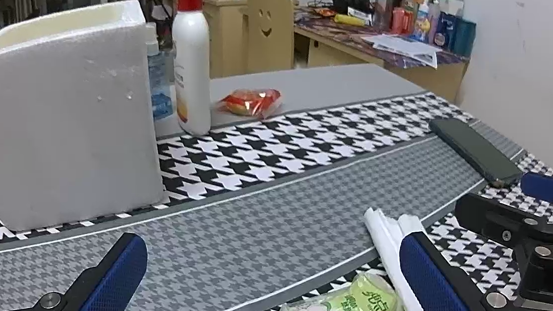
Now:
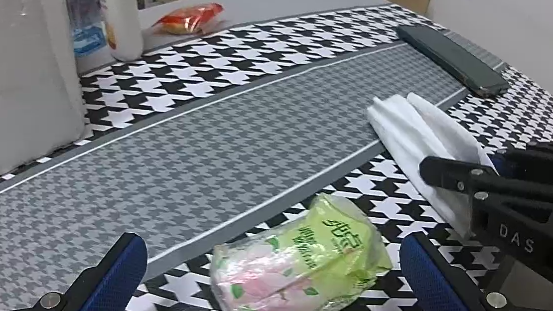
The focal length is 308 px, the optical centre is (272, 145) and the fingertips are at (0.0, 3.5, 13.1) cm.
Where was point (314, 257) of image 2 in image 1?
out of view
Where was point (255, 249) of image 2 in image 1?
[313, 309]
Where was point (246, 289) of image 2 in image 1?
out of view
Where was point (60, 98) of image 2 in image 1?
[148, 169]
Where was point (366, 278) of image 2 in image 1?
out of view
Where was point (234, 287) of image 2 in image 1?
out of view
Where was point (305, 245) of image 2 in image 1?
[349, 308]
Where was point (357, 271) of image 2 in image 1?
out of view
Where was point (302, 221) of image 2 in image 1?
[346, 290]
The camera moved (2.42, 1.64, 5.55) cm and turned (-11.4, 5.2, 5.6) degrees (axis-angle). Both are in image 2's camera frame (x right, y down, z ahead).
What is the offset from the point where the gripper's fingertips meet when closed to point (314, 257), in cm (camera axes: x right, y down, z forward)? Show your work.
In image 1: out of view, so can't triangulate
Depth ≈ 12.4 cm
Right of the camera ≈ 1.8 cm
Down from the camera ≈ 4.8 cm
From the fingertips = (right, down, depth) - fingertips = (1.8, 4.8, 12.4) - (0.0, 3.5, 13.1) = (1.8, 1.3, -0.7) cm
Would the fingertips close on that exact spot? maybe
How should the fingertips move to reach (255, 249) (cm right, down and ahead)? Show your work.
In image 1: (313, 309)
Lens distortion: too large to triangulate
Depth ≈ 12.7 cm
Right of the camera ≈ -0.7 cm
Down from the camera ≈ 4.5 cm
From the fingertips = (right, down, depth) - fingertips = (-0.7, 4.5, 12.7) - (0.0, 3.5, 13.1) = (-0.7, 1.0, -0.4) cm
Would the fingertips close on that exact spot? yes
